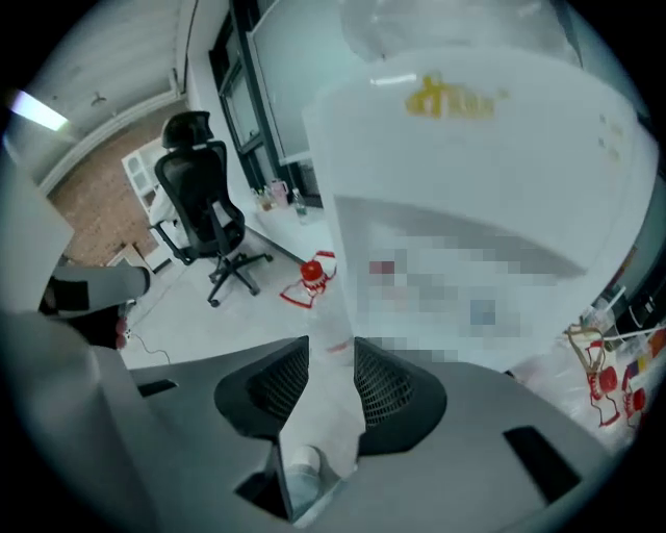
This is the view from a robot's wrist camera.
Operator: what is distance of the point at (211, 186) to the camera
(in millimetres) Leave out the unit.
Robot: 781
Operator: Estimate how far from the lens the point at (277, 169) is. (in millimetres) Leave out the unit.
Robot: 1223
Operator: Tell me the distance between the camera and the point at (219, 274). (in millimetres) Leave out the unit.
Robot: 1275
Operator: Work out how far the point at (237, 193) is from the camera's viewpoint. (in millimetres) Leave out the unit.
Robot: 1820
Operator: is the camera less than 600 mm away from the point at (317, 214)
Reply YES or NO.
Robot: NO.
